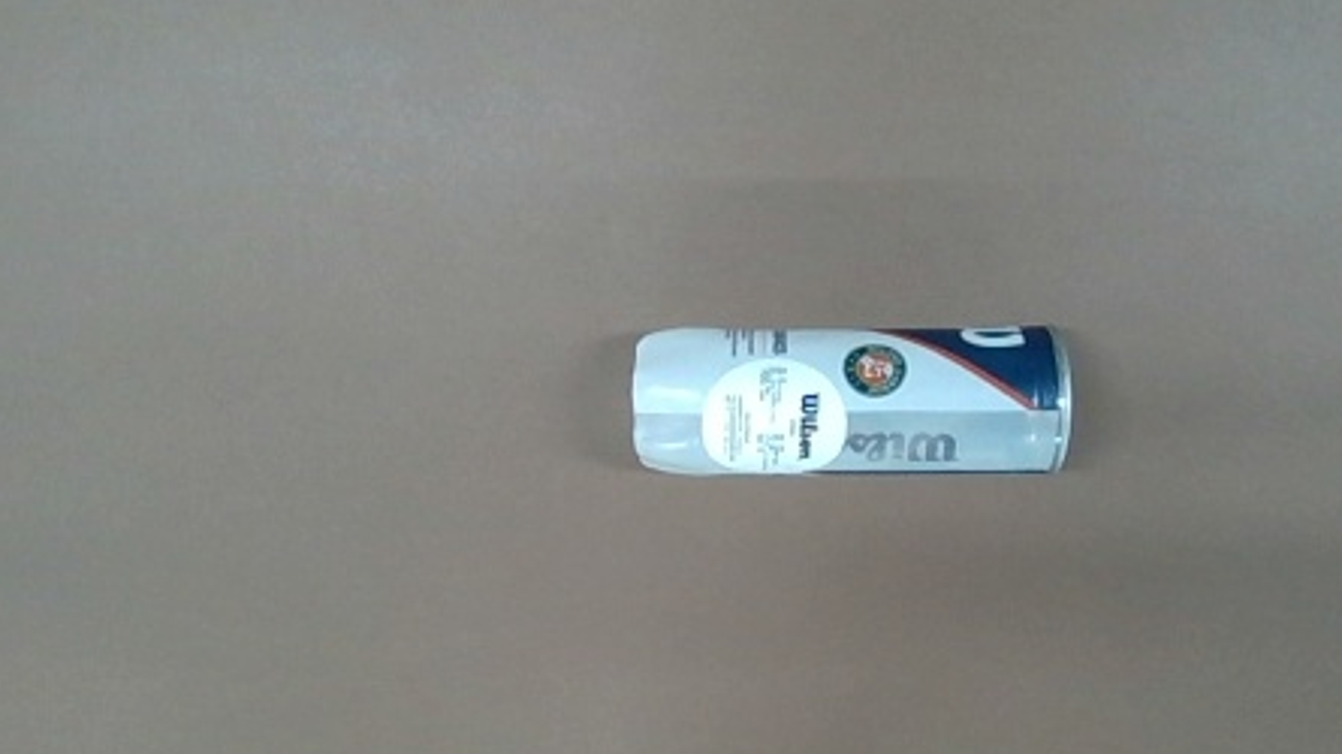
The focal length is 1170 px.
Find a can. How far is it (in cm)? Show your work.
Location: (731, 399)
Opposite edges: (634, 403), (1068, 399)
Apparent span = √((1068 − 634)² + (403 − 399)²) = 434 px
Actual span ≈ 21.3 cm
Distance from the camera = focal length × actual span / apparent span = 1170 × 21.3 / 434 = 57.4 cm
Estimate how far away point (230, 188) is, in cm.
62.8
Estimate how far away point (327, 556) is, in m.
0.66
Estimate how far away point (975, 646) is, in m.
0.66
